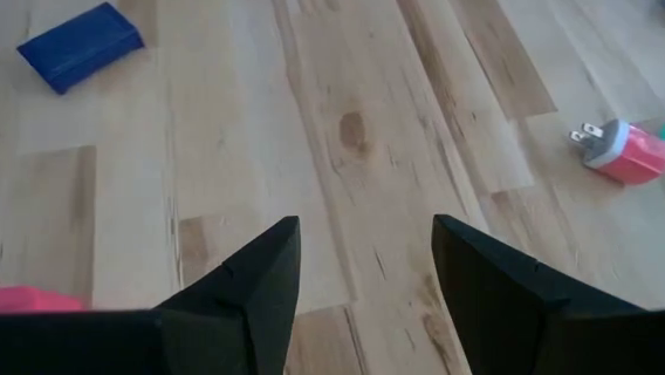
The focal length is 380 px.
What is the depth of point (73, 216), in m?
0.206
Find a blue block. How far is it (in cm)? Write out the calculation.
Position in the image: (97, 36)
Endpoints: (37, 72), (126, 20)
Span in pixels = √((126 − 37)² + (72 − 20)²) = 103 px
Real span ≈ 6.1 cm
Depth = focal length × real span / span in pixels = 380 × 6.1 / 103 = 22.5 cm
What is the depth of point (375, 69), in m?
0.272
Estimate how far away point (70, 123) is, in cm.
22.9
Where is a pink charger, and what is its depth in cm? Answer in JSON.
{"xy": [21, 299], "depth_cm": 15.3}
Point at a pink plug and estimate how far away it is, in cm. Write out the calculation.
Position in the image: (625, 152)
Endpoints: (607, 175), (630, 124)
Span in pixels = √((630 − 607)² + (175 − 124)²) = 56 px
Real span ≈ 3.4 cm
Depth = focal length × real span / span in pixels = 380 × 3.4 / 56 = 23.1 cm
